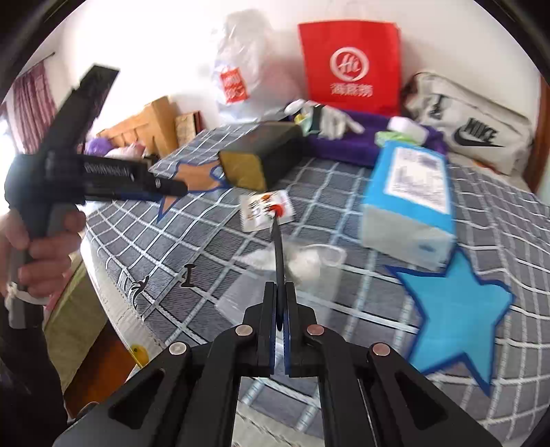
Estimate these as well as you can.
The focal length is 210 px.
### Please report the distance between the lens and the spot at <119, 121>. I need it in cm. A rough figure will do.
The depth is 108 centimeters.

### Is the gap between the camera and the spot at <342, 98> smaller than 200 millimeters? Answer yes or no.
no

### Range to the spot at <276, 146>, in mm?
Roughly 268 millimeters from the viewpoint.

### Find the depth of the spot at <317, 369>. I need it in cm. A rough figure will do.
Approximately 7 centimeters.

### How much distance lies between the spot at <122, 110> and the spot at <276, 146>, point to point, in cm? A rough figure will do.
My estimate is 151 centimeters.

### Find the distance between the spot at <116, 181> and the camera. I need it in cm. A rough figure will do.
I'd say 11 centimeters.

